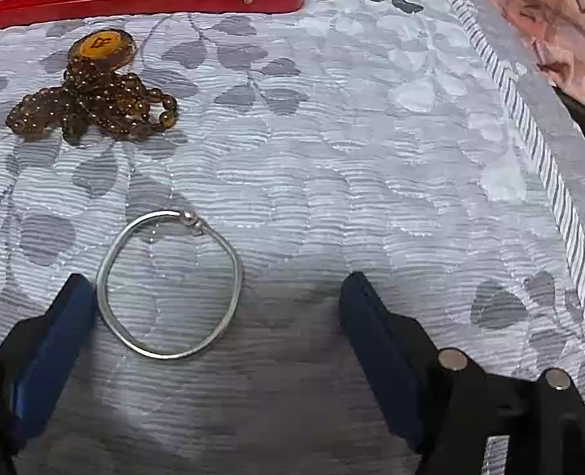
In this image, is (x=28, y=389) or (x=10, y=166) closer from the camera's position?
(x=28, y=389)

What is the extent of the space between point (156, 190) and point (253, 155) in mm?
39

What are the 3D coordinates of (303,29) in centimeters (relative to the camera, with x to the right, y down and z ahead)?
(0.9, -11.1, 19.8)

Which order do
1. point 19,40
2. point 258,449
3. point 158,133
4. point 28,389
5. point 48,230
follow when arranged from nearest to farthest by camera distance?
point 28,389
point 258,449
point 48,230
point 158,133
point 19,40

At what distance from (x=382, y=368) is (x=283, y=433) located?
3.5cm

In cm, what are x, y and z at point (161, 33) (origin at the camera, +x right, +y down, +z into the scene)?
(-6.6, -10.7, 18.4)

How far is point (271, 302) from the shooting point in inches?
4.84

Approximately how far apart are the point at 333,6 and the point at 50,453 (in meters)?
0.259

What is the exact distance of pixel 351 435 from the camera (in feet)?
0.345

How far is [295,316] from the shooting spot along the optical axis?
0.399 ft

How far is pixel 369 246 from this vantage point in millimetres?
137

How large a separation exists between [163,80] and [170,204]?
0.226 feet

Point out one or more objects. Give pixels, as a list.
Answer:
- silver bangle [170,287]
- amber bead necklace [92,103]

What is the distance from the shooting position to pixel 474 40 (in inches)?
8.69

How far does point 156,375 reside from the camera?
106 mm

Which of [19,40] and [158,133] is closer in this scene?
[158,133]

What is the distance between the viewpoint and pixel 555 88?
2.172 ft

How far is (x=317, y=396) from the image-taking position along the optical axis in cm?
11.0
